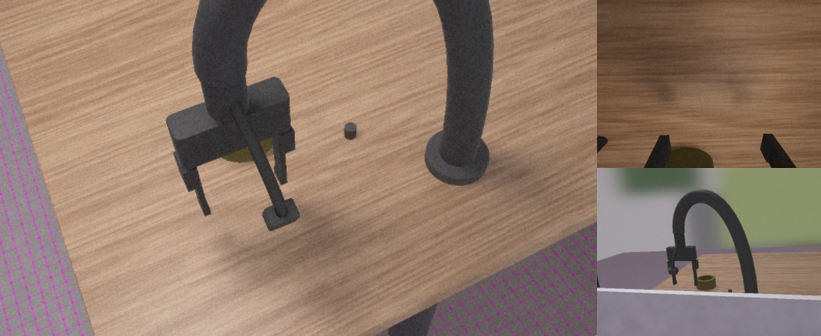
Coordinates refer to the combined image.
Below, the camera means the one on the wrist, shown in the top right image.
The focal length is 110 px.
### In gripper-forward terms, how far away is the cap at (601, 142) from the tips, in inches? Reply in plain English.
The forward distance from the fingertips along the tool axis to the cap at (601, 142) is 2.1 in.

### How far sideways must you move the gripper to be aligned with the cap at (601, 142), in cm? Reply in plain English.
The lateral move that lines the hand up with the cap at (601, 142) is 18.6 cm left.

